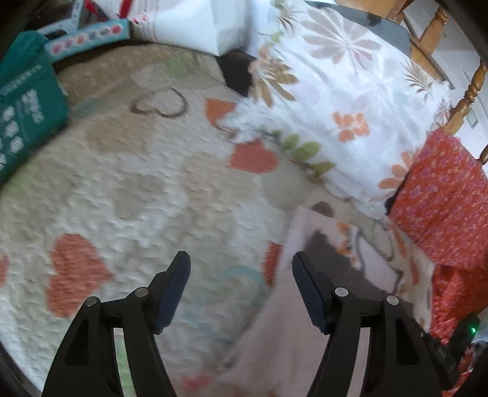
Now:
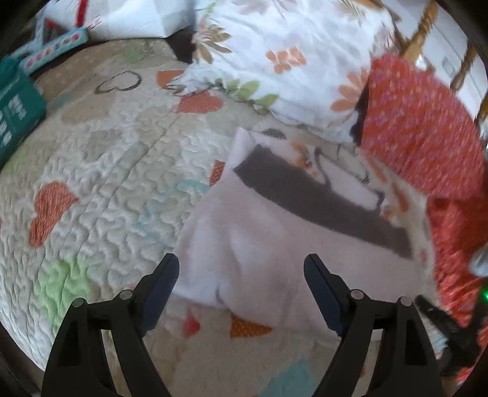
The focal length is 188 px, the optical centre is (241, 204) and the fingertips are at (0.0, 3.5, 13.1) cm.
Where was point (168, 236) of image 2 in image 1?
[221, 329]
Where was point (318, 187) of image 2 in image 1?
[354, 275]
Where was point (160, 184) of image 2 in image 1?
[211, 268]
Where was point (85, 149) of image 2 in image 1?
[117, 196]
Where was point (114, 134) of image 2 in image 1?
[155, 184]
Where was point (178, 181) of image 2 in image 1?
[231, 266]
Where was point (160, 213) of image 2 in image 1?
[212, 304]
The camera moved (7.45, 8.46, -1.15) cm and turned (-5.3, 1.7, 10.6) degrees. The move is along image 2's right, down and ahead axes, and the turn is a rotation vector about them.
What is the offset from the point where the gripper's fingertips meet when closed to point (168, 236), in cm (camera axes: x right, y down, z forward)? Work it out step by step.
Same point in image 1: (221, 329)
Lens distortion: too large to triangulate
Depth ≈ 19.0 cm
Right of the camera ≈ -7.9 cm
Down from the camera ≈ 3.4 cm
Offset = (right, down, depth) − fingertips = (-7.9, 3.4, 19.0) − (0.0, 3.5, 13.1) = (-7.9, -0.1, 5.9) cm
Would the fingertips close on that exact spot? no
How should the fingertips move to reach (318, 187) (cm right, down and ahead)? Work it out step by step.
Same point in image 1: (354, 275)
Lens distortion: too large to triangulate
Depth ≈ 28.5 cm
Right of the camera ≈ 12.3 cm
Down from the camera ≈ -2.7 cm
Offset = (right, down, depth) − fingertips = (12.3, -2.7, 28.5) − (0.0, 3.5, 13.1) = (12.3, -6.2, 15.4) cm
Would the fingertips close on that exact spot? no
